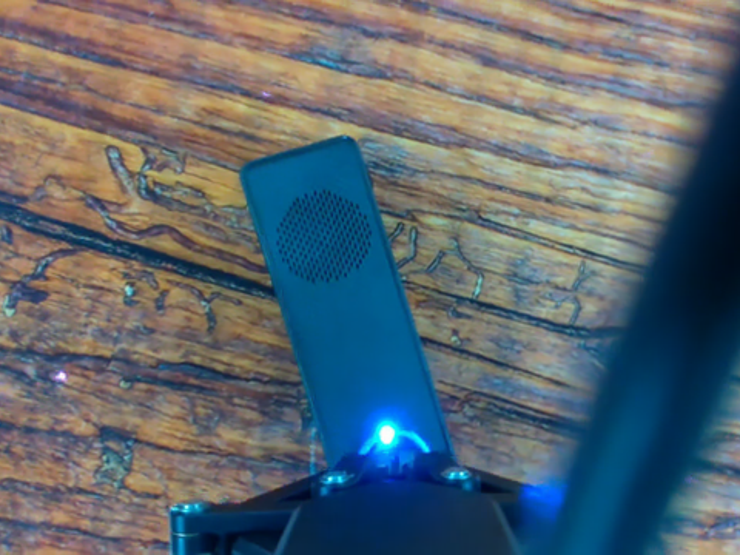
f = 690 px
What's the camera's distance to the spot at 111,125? Approx. 39.3 cm
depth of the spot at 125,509 Approx. 38.7 cm
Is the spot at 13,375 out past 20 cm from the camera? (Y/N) Y
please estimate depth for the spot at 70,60 Approx. 39.4 cm
